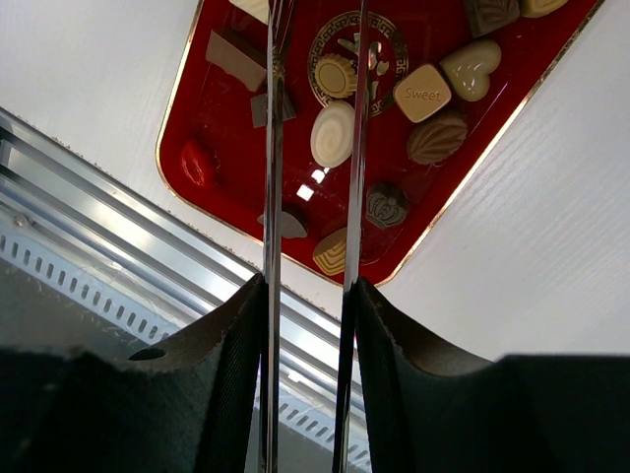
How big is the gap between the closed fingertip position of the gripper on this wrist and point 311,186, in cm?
10.7

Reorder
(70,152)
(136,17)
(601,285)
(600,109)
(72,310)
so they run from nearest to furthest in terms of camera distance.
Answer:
(600,109) < (136,17) < (601,285) < (70,152) < (72,310)

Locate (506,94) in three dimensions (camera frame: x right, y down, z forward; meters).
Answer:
(0.097, -0.073, 0.196)

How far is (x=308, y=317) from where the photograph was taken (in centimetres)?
29.6

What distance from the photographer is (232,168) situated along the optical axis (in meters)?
0.248

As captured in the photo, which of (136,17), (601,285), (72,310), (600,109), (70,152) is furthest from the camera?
(72,310)

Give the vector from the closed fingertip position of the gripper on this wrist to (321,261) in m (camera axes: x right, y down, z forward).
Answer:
(0.006, -0.002, 0.089)

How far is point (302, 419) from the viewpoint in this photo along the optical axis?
1.135ft

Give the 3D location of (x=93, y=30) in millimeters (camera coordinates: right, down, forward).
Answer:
(-133, -123, 228)

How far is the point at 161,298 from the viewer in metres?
0.312

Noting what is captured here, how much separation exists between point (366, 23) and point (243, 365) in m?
0.178

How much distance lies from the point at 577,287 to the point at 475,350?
0.264 feet

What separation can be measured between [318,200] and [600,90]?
0.162 meters

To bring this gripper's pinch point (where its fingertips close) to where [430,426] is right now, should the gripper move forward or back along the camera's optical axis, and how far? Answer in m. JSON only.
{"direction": "back", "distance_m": 0.094}

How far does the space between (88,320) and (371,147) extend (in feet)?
0.950

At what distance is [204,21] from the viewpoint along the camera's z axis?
197 millimetres

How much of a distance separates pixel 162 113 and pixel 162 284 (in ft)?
0.440

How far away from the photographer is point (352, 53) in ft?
0.673

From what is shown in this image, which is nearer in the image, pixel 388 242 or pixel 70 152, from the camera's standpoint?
pixel 388 242

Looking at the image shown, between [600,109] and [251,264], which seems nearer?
[600,109]

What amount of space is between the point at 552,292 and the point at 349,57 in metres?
0.195

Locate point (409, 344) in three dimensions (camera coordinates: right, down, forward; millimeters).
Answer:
(20, 23, 81)

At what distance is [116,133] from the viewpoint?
25.6cm

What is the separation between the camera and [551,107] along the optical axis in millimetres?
202

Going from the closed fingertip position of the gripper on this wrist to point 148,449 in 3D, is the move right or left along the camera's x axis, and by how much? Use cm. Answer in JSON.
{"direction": "left", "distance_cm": 1.8}

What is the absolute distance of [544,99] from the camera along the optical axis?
201mm

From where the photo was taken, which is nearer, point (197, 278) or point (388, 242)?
point (388, 242)
